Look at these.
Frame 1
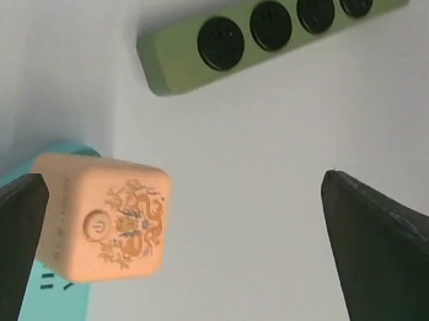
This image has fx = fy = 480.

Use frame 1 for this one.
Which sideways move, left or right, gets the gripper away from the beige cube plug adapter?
right
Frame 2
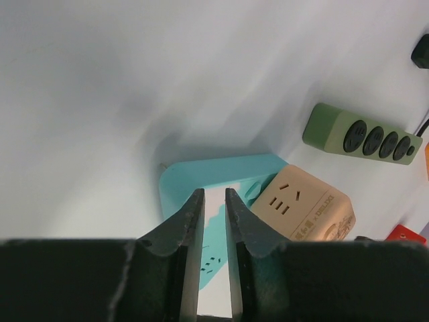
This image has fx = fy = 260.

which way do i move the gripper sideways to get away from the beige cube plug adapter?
left
